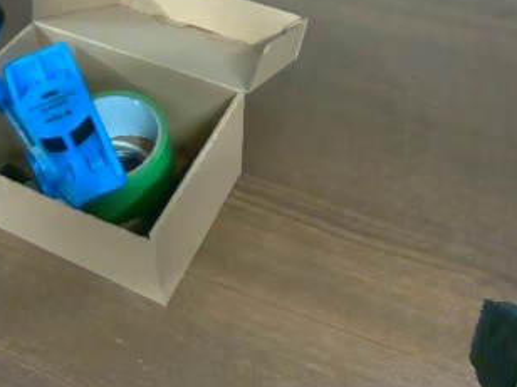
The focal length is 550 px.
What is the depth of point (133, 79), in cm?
44.1
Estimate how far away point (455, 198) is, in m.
0.46
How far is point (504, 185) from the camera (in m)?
0.47
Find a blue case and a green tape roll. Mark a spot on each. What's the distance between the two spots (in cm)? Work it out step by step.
Blue case: pixel (49, 92), depth ≈ 39.5 cm
Green tape roll: pixel (131, 114), depth ≈ 43.2 cm
Gap across the image ≈ 5.6 cm
Depth gap = 43.2 − 39.5 = 3.7 cm
Distance = √(gap across the image² + depth gap²) = √(5.6² + 3.7²) = 6.7 cm
